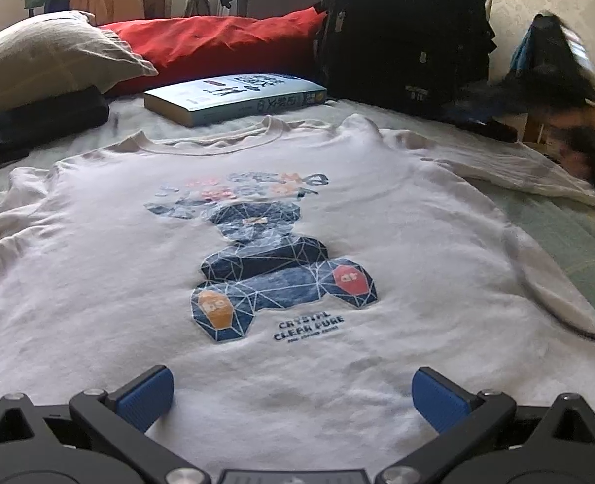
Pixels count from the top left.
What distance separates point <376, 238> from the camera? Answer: 24.9 centimeters
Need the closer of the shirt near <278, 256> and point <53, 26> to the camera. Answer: The shirt near <278, 256>
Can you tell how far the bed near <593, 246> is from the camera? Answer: 31.1 centimeters
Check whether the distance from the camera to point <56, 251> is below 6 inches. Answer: No
